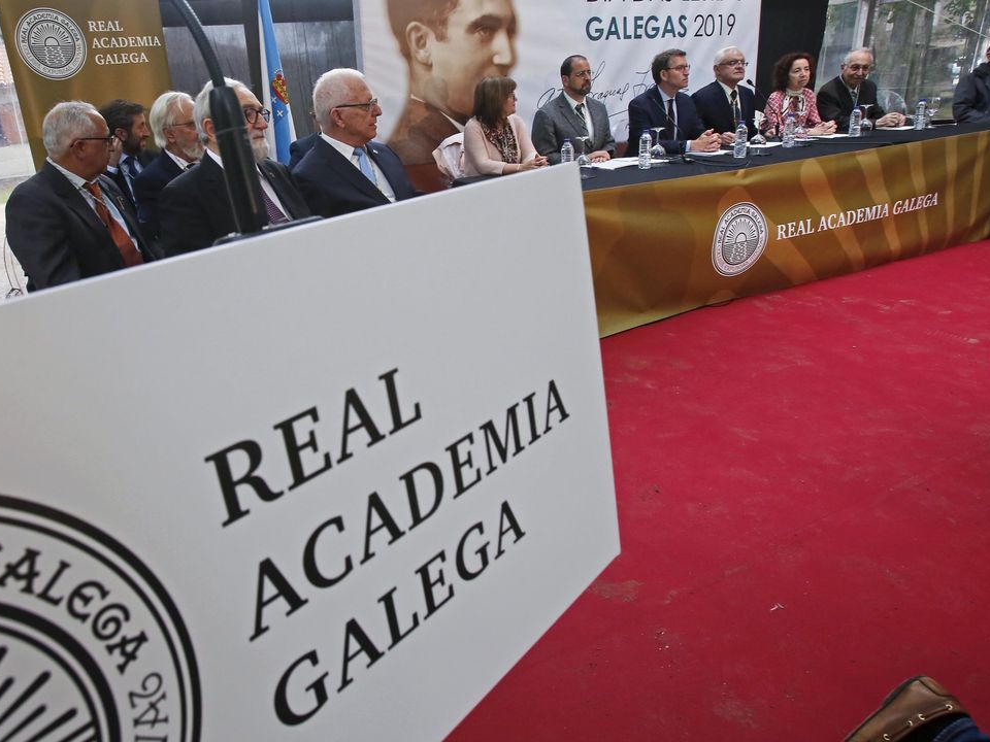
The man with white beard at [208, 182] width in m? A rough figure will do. 0.4 m
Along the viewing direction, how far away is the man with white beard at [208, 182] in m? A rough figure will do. 3.1 m
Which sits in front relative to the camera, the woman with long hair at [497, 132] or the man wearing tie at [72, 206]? the man wearing tie
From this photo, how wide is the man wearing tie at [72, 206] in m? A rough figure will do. 0.5 m
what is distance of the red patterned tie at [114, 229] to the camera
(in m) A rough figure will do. 3.2 m
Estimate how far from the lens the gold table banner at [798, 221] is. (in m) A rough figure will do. 4.5 m
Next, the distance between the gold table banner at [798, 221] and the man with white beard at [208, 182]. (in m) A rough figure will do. 3.2 m
